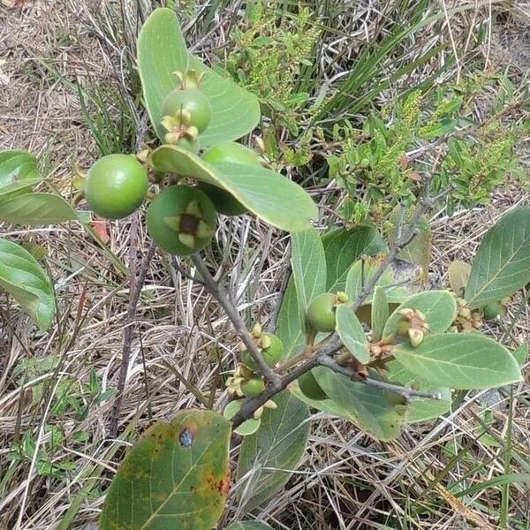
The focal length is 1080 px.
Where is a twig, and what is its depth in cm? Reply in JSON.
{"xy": [335, 339], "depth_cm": 46.9}
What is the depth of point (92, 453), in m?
0.660
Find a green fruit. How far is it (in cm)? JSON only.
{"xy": [233, 157], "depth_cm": 38.3}
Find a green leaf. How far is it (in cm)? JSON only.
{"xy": [245, 186], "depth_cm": 35.1}
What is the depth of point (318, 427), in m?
0.698
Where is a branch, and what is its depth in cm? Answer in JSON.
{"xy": [236, 323], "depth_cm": 44.8}
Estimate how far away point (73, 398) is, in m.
0.667
